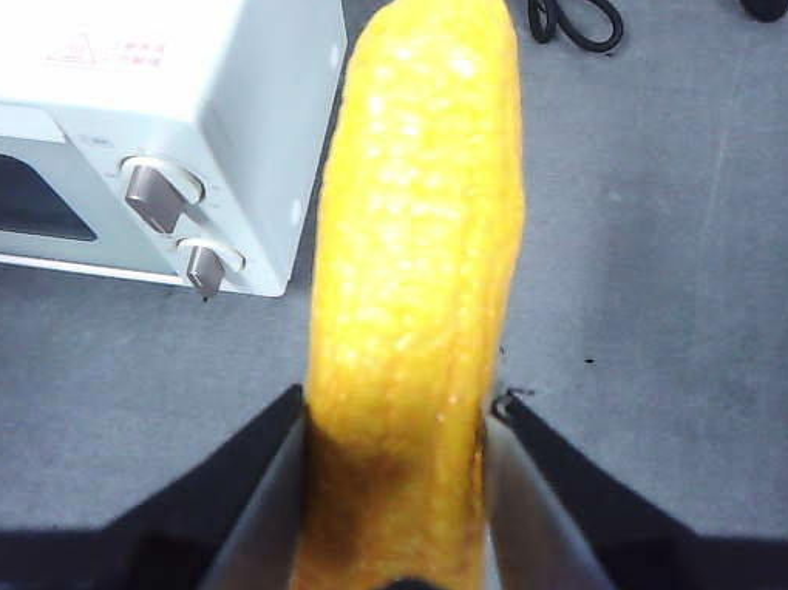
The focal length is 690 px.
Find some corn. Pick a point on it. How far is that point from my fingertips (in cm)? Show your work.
Where the fingertips would meet: pixel (397, 402), depth ≈ 13.4 cm
Corn: pixel (422, 193), depth ≈ 10.7 cm
Ahead = object depth − fingertip depth = 10.7 − 13.4 = -2.7 cm
Right of the fingertips ≈ 0.4 cm
Down from the fingertips ≈ -3.7 cm
Distance = √(ahead² + right² + down²) = √((-2.7)² + 0.4² + (-3.7)²) = 4.6 cm
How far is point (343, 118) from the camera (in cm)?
11.4
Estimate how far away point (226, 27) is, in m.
0.288
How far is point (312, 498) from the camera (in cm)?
11.7
